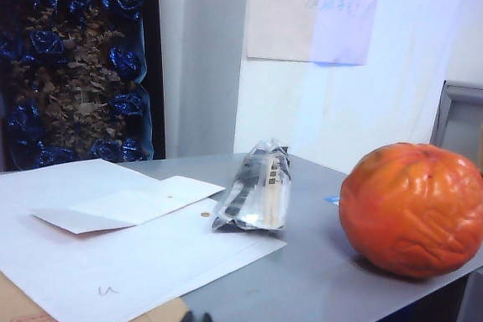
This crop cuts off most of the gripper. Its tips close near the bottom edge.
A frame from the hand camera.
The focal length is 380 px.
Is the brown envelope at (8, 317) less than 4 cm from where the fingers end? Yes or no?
No.
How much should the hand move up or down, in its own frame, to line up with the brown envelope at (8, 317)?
Down 1.8 in.
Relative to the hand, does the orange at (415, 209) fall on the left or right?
Right.
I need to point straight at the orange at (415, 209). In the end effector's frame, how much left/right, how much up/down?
Right 3.8 in, down 1.2 in.
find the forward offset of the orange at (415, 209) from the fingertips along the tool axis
Around 3.6 in.
